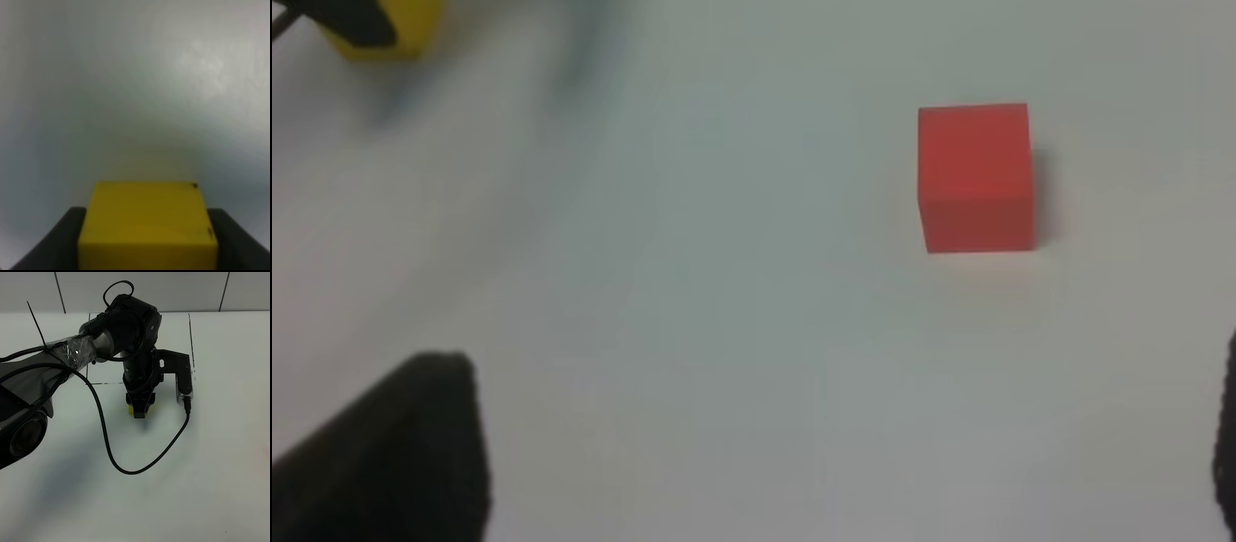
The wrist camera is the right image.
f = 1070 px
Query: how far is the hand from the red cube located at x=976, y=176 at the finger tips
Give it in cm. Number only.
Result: 25.9
